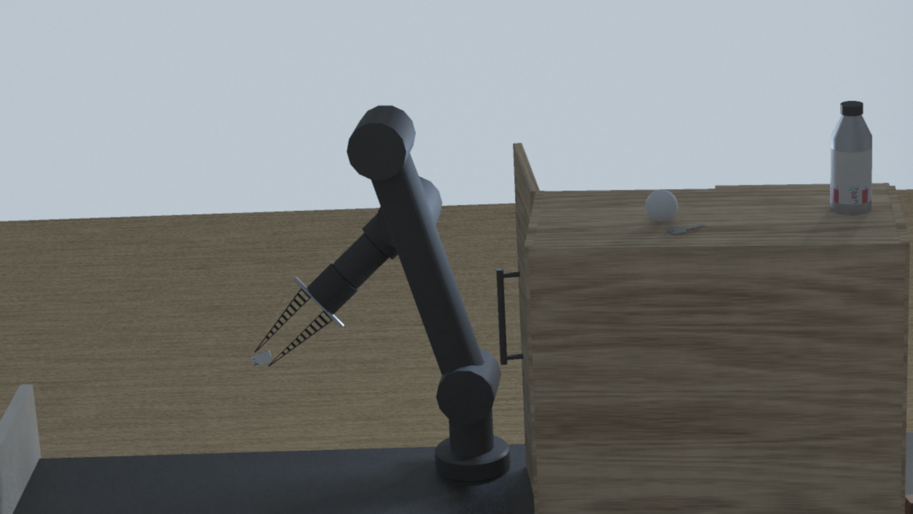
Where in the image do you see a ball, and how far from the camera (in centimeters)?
(661, 205), 303.1 centimeters

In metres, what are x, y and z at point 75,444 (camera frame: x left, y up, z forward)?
(1.002, -0.493, 6.067)

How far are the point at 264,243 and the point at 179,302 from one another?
562 mm

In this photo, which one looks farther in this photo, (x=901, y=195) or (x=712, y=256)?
(x=901, y=195)

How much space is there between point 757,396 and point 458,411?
0.646m

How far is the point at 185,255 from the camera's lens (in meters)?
7.456

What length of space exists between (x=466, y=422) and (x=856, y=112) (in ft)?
2.804

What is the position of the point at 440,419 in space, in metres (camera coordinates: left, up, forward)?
(0.043, -0.430, 6.108)

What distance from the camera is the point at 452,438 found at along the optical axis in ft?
11.743

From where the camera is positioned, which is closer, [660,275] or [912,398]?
[660,275]

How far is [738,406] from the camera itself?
3027 millimetres

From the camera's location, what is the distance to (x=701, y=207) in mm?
3106

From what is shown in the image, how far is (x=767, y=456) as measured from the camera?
3047mm

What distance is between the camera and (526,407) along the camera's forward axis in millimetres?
3530

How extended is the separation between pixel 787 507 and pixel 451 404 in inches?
25.65

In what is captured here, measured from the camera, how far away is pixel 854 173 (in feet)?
9.924

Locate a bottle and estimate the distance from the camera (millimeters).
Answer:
[851, 162], 3020 millimeters

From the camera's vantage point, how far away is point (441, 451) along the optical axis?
11.784ft

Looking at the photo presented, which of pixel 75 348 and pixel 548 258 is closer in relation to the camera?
pixel 548 258
